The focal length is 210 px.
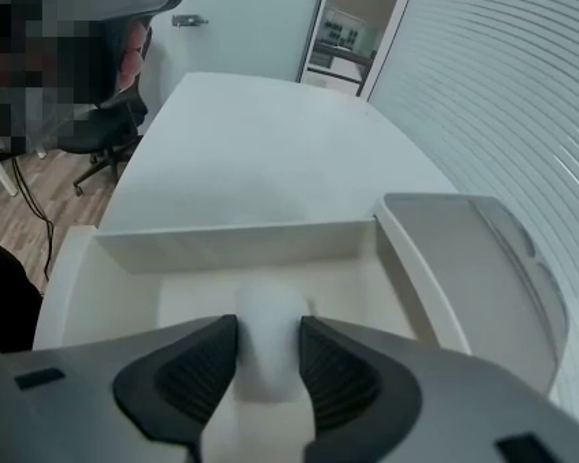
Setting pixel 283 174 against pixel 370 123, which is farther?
pixel 370 123

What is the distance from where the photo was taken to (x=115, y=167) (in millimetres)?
948

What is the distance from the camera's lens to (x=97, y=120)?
0.734m

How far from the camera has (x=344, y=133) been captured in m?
0.381

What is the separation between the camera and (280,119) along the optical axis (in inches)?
13.84

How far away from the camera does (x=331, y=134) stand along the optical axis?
1.182ft

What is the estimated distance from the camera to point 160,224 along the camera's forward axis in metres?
0.171

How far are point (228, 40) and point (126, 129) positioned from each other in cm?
83.7

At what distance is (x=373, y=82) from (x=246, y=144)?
618 mm

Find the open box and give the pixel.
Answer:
[234, 245]

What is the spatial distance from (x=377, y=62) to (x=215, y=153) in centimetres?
68.7

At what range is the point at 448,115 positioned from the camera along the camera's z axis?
0.407 metres

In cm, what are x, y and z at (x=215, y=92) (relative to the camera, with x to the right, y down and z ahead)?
(-16.0, -30.9, 37.9)

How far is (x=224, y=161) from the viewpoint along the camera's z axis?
24.3 cm

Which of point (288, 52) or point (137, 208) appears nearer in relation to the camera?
point (137, 208)

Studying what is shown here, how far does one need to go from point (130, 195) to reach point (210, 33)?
1.396 meters

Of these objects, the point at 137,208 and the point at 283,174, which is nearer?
the point at 137,208

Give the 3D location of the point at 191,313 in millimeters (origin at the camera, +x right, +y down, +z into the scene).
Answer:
(-76, 66, 147)
